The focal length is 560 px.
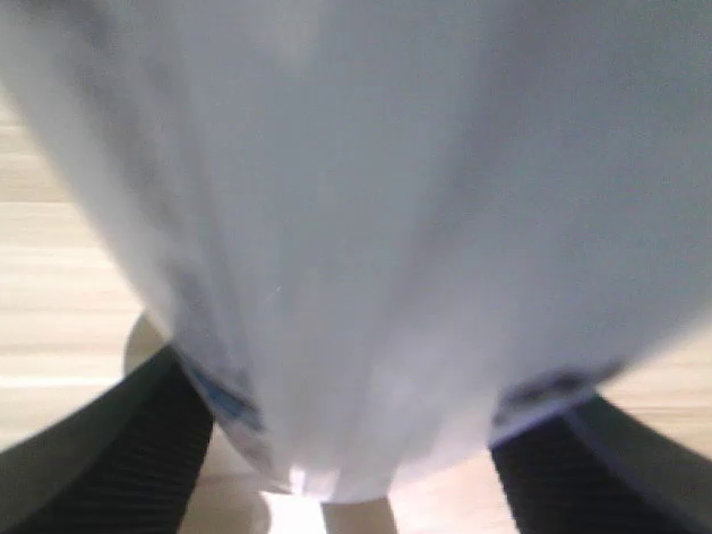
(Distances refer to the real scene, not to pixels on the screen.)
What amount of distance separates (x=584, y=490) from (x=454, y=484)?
0.478 ft

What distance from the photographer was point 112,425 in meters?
0.080

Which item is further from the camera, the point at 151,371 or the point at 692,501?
the point at 151,371

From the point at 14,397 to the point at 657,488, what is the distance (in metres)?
0.210

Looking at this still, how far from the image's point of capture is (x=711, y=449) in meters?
0.240

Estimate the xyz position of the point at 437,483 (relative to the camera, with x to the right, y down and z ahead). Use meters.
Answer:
(0.031, 0.082, 0.214)

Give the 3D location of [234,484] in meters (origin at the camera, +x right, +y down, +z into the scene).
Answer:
(-0.043, 0.077, 0.201)

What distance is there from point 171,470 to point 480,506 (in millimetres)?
151

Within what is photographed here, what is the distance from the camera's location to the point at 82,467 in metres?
0.068

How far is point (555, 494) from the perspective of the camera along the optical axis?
3.49 inches

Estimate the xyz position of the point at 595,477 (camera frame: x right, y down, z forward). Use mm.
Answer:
(31, 28, 75)

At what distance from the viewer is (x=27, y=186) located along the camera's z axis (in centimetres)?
24.7

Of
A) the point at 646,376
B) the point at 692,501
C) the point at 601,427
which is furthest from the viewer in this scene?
the point at 646,376

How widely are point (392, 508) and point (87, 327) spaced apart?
0.135m

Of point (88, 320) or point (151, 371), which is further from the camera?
point (88, 320)

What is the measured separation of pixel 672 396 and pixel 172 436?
23.1cm

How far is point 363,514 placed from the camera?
0.204 m

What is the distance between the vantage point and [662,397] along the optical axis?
248 millimetres

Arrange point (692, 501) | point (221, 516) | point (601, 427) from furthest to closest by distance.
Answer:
point (221, 516)
point (601, 427)
point (692, 501)

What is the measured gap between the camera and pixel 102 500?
69 mm

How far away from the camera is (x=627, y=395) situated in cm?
24.6

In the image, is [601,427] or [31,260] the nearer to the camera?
[601,427]

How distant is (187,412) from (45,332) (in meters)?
0.146
